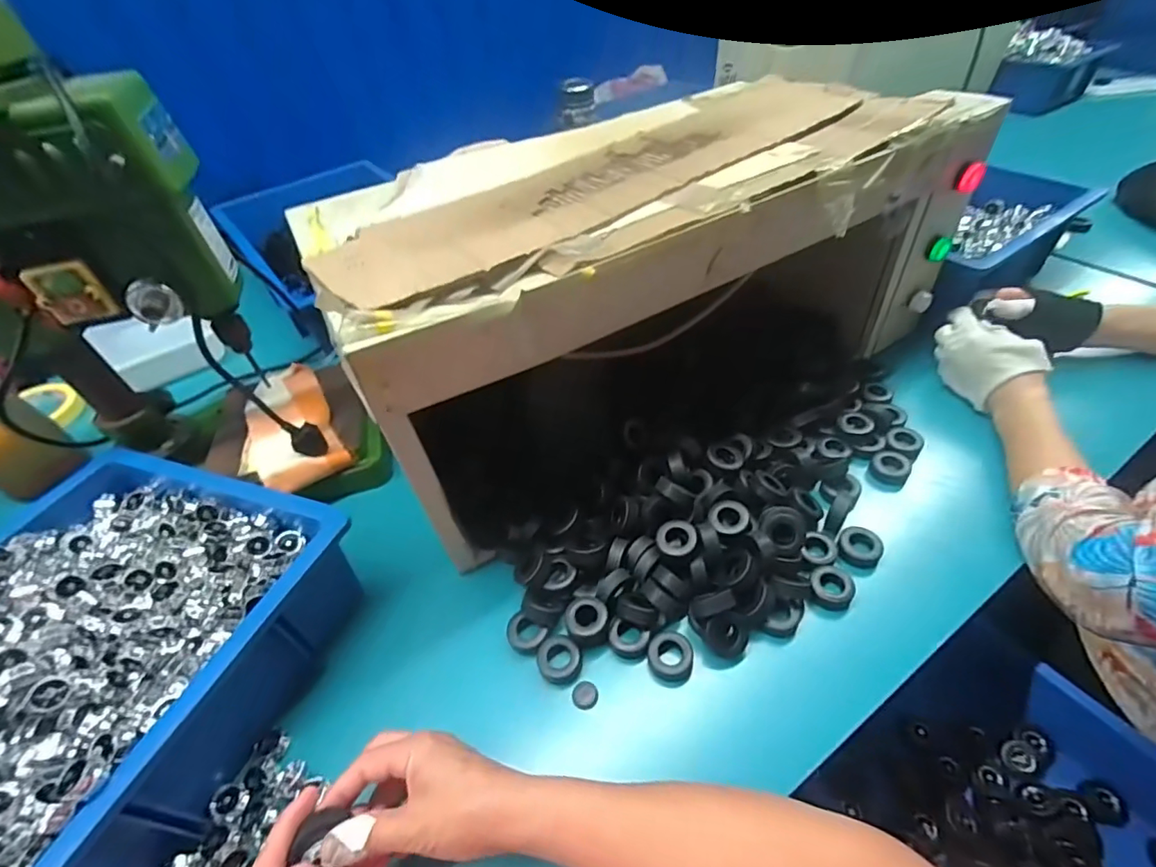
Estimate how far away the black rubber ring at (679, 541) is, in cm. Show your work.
Endpoints: (655, 538), (698, 538)
Physical size ≈ 3.8 cm
Size in pixels = 698 - 655 = 43 px
Focal length ≈ 510 px
Distance from the camera = focal length · physical size / size in pixels = 510 · 3.8 / 43 = 45.1 cm
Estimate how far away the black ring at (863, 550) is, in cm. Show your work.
Endpoints: (836, 546), (883, 546)
Physical size ≈ 4.3 cm
Size in pixels = 883 - 836 = 47 px
Distance from the camera = focal length · physical size / size in pixels = 510 · 4.3 / 47 = 46.7 cm
